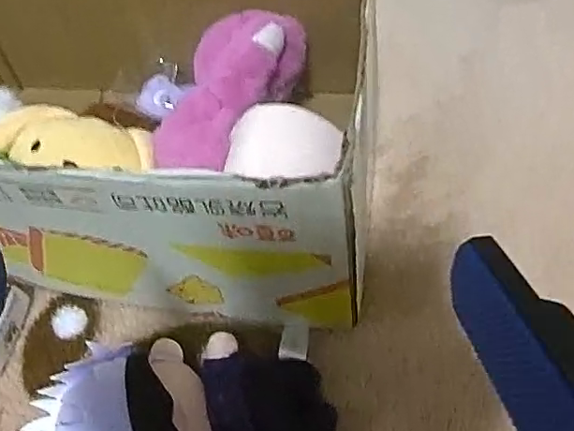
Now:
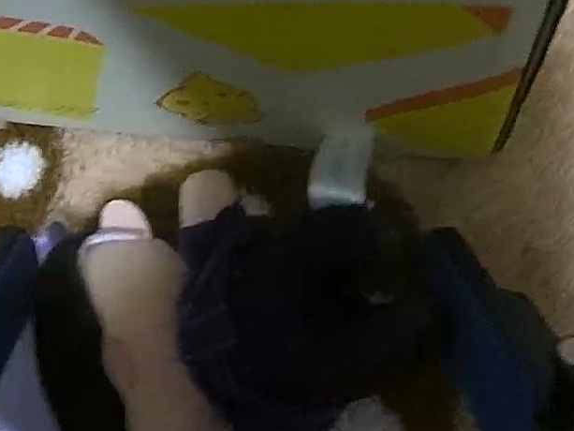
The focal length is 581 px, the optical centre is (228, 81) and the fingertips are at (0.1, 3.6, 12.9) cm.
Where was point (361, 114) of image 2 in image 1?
[274, 301]
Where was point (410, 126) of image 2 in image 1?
[302, 309]
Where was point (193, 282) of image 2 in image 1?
[211, 387]
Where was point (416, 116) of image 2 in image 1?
[303, 303]
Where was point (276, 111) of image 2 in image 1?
[231, 298]
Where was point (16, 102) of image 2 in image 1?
[78, 281]
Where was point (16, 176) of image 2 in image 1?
[68, 325]
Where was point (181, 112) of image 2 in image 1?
[180, 296]
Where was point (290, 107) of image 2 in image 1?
[238, 296]
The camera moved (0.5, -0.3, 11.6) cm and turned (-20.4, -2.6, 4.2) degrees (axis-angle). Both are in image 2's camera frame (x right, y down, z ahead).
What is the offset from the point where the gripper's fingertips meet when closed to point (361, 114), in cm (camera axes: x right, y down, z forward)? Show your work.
Same point in image 1: (274, 301)
Lens distortion: significant, but it mostly cancels in the depth
Without the rotation = (274, 301) rotated by (20.4, 2.6, -4.2) degrees = (305, 81)
Disparity in x = 305 − 361 = -56 px
Pixels from centre = 305 − 228 = 77 px
Depth = (focal length × move right − pixels from centre × move ahead) / disparity = (581 × 0.5 − 77 × 11.6) / (-56) = (290.5 − 893.2) / (-56) = -602.7 / (-56) = 10.8 cm
Right of the camera = (x − centre x) × depth / focal length = (361 − 228) × 10.8 / 581 = 2.5 cm
Down from the camera = (y − centre y) × depth / focal length = (114 − 81) × 10.8 / 581 = 0.6 cm
Offset = (right, down, depth) − fingertips = (2.5, 0.6, 10.8) − (0.1, 3.6, 12.9) = (2.4, -3.0, -2.1) cm
Between the fingers? no
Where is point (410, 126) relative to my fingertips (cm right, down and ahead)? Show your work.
Same point in image 1: (302, 309)
Lens distortion: significant, but it mostly cancels in the depth
Without the rotation = (302, 309) rotated by (20.4, 2.6, -4.2) degrees = (331, 86)
Disparity in x = 331 − 410 = -79 px
Pixels from centre = 331 − 228 = 103 px
Depth = (focal length × move right − pixels from centre × move ahead) / disparity = (581 × 0.5 − 103 × 11.6) / (-79) = (290.5 − 1194.8) / (-79) = -904.3 / (-79) = 11.4 cm
Right of the camera = (x − centre x) × depth / focal length = (410 − 228) × 11.4 / 581 = 3.6 cm
Down from the camera = (y − centre y) × depth / focal length = (126 − 81) × 11.4 / 581 = 0.9 cm
Offset = (right, down, depth) − fingertips = (3.6, 0.9, 11.4) − (0.1, 3.6, 12.9) = (3.5, -2.7, -1.5) cm
Between the fingers? no
